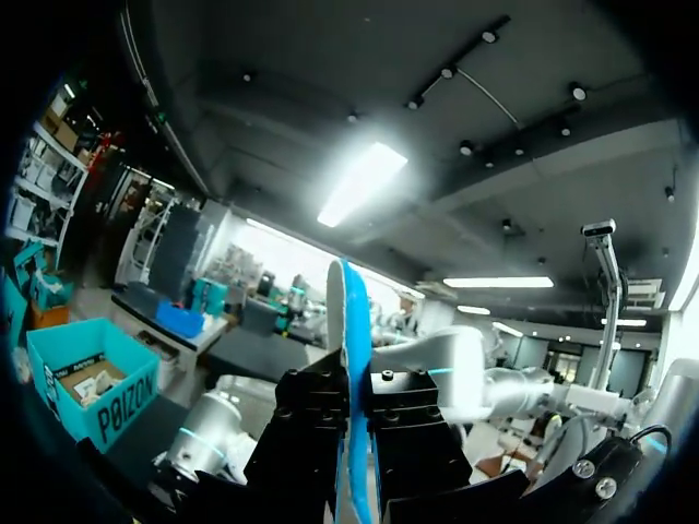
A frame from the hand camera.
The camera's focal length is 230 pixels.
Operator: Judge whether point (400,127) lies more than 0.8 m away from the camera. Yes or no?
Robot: yes
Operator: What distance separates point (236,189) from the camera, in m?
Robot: 4.719 m
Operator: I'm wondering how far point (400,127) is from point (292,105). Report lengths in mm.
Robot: 1347 mm
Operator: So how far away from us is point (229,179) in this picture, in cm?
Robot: 457.2 cm
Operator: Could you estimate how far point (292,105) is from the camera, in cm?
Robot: 222.8 cm
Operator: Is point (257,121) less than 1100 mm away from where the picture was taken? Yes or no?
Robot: no
